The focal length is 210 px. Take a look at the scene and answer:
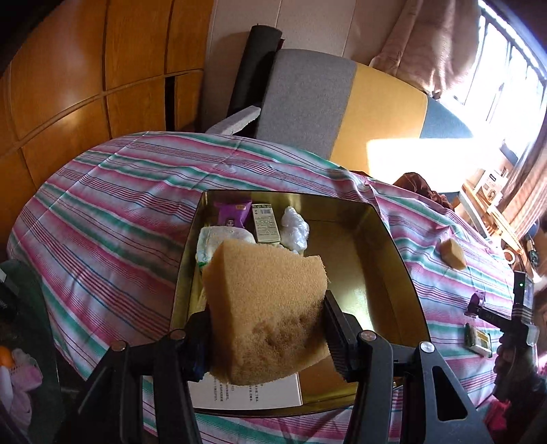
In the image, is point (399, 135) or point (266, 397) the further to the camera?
point (399, 135)

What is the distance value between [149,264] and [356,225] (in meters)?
0.338

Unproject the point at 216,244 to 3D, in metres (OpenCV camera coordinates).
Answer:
(-0.065, 0.006, 0.241)

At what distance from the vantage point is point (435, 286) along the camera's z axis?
0.296 metres

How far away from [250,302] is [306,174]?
0.412 metres

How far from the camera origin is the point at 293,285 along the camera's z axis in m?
0.097

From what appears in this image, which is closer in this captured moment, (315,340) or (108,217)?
(315,340)

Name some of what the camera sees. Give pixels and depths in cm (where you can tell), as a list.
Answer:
- big tan sponge (266, 307): 8.5 cm
- white paper (246, 393): 12.7 cm
- gold tin box (392, 246): 26.8 cm
- white wrapped pack (213, 243)
- crumpled clear bag (293, 231)
- purple snack packet (232, 213): 29.0 cm

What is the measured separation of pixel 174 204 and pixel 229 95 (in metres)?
1.114

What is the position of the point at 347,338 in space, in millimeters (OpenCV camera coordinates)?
(30, 40, 75)

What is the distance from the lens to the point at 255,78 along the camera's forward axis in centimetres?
82.1

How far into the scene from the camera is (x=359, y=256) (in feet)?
1.034

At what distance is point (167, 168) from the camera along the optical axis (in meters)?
0.402

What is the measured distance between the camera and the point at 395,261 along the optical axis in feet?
0.860

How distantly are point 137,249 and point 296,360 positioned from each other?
27.6 cm

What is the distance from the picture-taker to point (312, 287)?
102mm

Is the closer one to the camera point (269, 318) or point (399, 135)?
point (269, 318)

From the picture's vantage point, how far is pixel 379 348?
6.5cm
